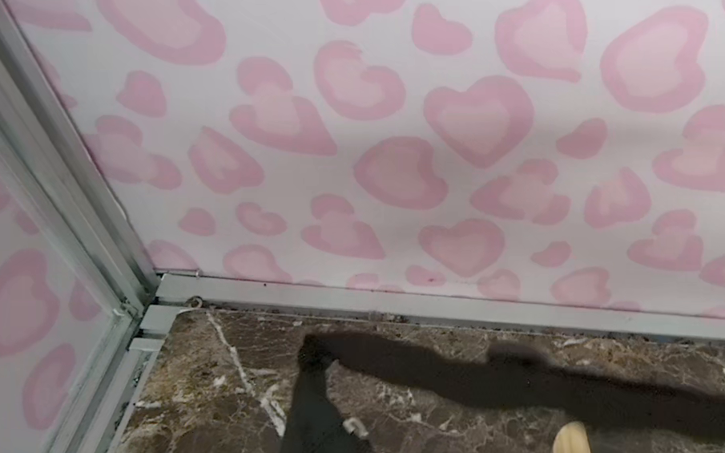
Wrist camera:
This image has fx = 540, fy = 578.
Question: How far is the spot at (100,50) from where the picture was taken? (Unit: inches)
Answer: 15.1 in

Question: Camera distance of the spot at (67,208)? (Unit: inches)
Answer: 18.1 in

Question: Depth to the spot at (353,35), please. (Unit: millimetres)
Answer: 333 mm

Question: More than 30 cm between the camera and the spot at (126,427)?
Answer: Yes

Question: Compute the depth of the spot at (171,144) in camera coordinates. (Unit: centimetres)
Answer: 43.6 cm

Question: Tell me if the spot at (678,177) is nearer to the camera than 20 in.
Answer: Yes

